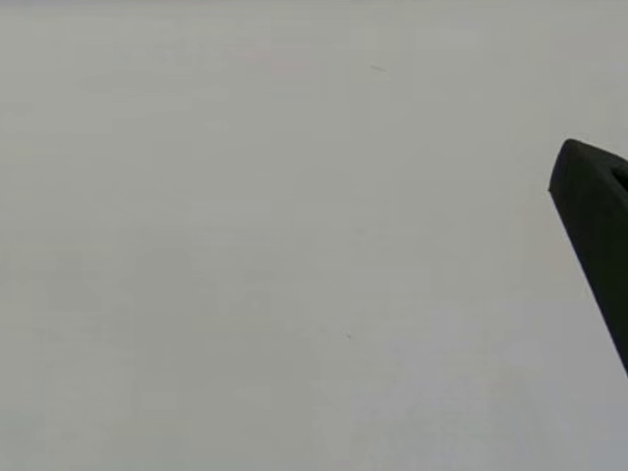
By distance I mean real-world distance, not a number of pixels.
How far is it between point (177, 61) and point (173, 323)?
0.881ft

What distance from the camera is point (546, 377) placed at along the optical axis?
1.371 ft

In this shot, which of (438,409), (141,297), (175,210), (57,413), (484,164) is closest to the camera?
(57,413)

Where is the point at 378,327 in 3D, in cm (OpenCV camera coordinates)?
(3.2, 4.8, 43.1)

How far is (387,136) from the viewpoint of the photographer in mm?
559

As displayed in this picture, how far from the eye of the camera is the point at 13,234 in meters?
0.458

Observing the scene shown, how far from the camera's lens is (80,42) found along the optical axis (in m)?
0.625

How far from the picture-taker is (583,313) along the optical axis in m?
0.452

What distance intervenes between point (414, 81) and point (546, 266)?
200 millimetres

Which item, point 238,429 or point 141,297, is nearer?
point 238,429

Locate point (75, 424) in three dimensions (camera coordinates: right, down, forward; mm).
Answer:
(-113, 89, 369)

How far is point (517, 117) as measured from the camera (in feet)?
1.930

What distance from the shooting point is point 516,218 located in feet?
1.660

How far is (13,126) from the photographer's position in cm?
53.8

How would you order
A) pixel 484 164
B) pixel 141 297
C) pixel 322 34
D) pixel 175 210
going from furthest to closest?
pixel 322 34 → pixel 484 164 → pixel 175 210 → pixel 141 297

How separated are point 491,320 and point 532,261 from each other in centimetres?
5.6

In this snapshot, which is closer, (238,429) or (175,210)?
(238,429)

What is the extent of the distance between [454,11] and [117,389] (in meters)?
0.465

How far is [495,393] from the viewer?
40.7 centimetres

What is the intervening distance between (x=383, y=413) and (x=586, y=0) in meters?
0.489

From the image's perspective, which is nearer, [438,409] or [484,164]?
[438,409]

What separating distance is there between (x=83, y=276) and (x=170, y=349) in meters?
0.073

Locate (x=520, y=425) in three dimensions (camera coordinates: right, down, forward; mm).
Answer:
(94, 88, 395)
